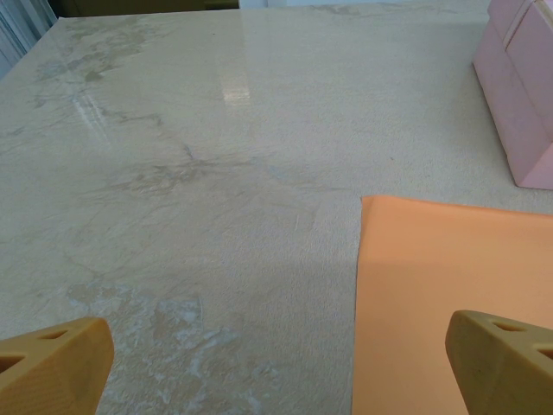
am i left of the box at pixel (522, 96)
Yes.

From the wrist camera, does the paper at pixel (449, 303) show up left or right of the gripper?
Right.

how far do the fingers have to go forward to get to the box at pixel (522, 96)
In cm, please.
14.0 centimeters.

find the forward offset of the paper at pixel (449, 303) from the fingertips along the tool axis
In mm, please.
53 millimeters.

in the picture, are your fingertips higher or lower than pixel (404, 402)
Higher.

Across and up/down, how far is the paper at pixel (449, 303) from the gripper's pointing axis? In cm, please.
8.2 centimeters to the right, 3.9 centimeters down.

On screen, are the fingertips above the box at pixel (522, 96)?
No.

